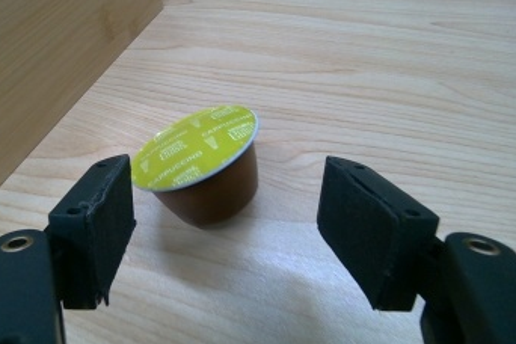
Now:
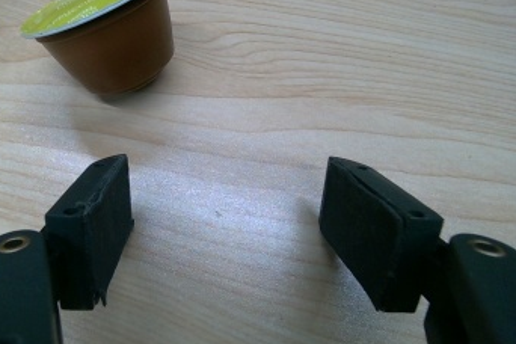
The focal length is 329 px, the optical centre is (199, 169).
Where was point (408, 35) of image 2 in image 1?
[493, 152]
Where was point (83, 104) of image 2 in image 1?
[174, 226]
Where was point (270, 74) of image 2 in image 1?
hidden
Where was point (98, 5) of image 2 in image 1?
[202, 167]
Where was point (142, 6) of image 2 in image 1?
[238, 164]
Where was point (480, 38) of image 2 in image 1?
out of view
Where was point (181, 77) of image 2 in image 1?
[262, 199]
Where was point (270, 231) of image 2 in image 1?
out of view
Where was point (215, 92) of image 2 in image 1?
[295, 216]
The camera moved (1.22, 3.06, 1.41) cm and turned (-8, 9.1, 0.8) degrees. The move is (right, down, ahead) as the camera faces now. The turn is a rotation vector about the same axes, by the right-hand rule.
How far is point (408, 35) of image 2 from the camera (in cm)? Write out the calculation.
In image 1: (493, 152)
Lens distortion: small
Without the rotation = (493, 152) rotated by (8, -9.1, -0.8) degrees = (413, 107)
Parallax in y = 107 - 35 = 72 px
Pixels from centre = 107 - 169 = -62 px
Depth = (focal length · move down - pixels from centre · move ahead) / parallax = (329 · 3.06 - (-62) · 1.41) / 72 = (1006.74 - (-87.42)) / 72 = 1094.16 / 72 = 15.2 cm
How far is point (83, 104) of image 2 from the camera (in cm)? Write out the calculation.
In image 1: (174, 226)
Lens distortion: small
Without the rotation = (174, 226) rotated by (8, -9.1, -0.8) degrees = (122, 181)
Parallax in y = 181 - 104 = 77 px
Pixels from centre = 181 - 169 = 12 px
Depth = (focal length · move down - pixels from centre · move ahead) / parallax = (329 · 3.06 - 12 · 1.41) / 77 = (1006.74 - 16.92) / 77 = 989.82 / 77 = 12.9 cm
